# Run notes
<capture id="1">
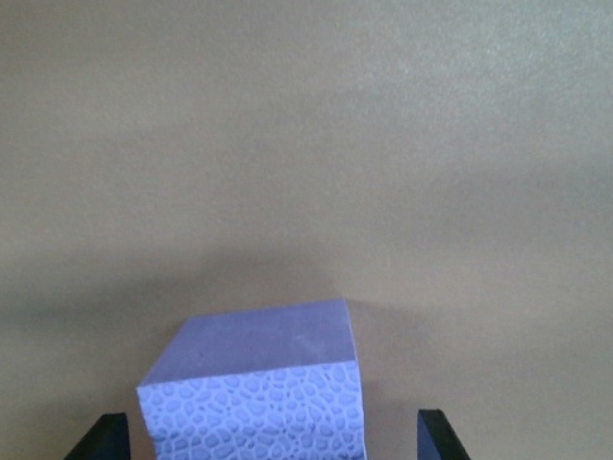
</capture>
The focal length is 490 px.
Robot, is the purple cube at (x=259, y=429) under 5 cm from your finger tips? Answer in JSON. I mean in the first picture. {"result": true}
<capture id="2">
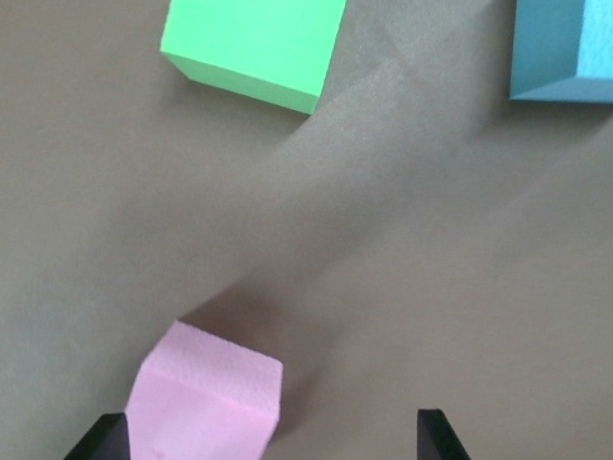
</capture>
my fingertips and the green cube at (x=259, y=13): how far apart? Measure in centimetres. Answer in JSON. {"result_cm": 14.2}
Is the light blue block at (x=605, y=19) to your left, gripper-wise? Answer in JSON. {"result": false}
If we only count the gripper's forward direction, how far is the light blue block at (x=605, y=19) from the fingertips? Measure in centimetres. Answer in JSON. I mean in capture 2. {"result_cm": 3.1}
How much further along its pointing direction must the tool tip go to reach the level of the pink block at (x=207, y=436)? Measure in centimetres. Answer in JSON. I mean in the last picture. {"result_cm": 3.4}
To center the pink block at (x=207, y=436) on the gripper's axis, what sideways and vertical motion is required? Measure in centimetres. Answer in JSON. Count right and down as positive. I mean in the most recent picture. {"right_cm": -3.0, "down_cm": 2.4}
